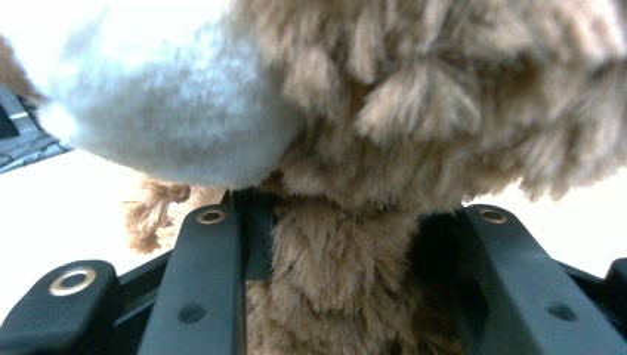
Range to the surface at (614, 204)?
The surface at (614, 204) sits about 13.2 in away.
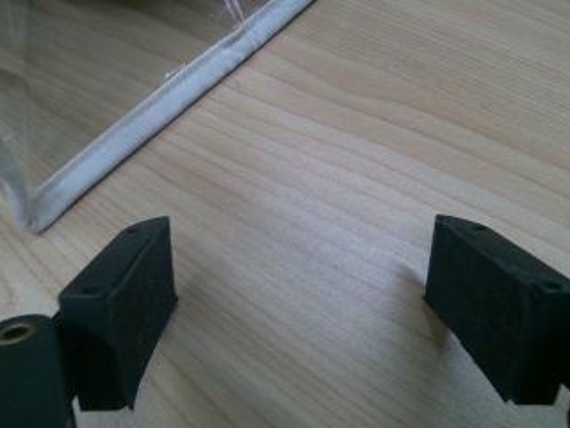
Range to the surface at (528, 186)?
The surface at (528, 186) sits about 5.1 in away.
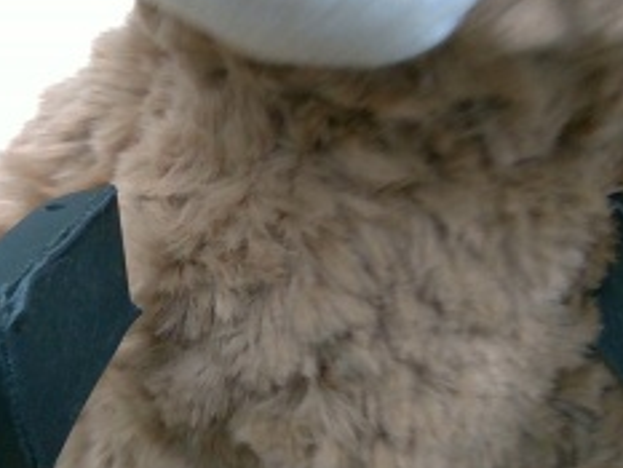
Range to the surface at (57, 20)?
The surface at (57, 20) sits about 12.5 in away.
